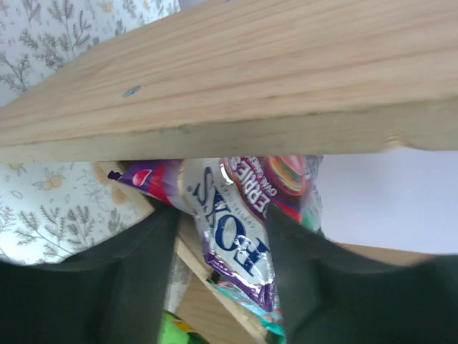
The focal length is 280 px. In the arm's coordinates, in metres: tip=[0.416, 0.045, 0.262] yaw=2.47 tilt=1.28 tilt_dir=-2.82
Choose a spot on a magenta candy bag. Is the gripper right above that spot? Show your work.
Magenta candy bag: pixel (226, 193)
Spot straight below the gripper: (220, 208)
Error right in the image ≈ -0.008 m (measured in the arm's xy plane; from this camera angle, the point appears right of the landing spot)
Error up in the image ≈ 0.008 m
Image right, in the arm's axes = (cos(yaw), sin(yaw)) = (cos(2.47), sin(2.47)) = (-0.783, 0.622)
Image up, in the arm's axes = (-sin(yaw), cos(yaw)) = (-0.622, -0.783)
Move = error right × image right + error up × image up = -0.008 × (-0.783, 0.622) + 0.008 × (-0.622, -0.783) = (0.001, -0.011) m
Target = tip + move = (0.416, 0.045) + (0.001, -0.011) = (0.417, 0.034) m
Distance to move = √(0.001² + (-0.011)²) = 0.011 m
Lined up (within 0.02 m)? 0.011 < 0.02, so yes
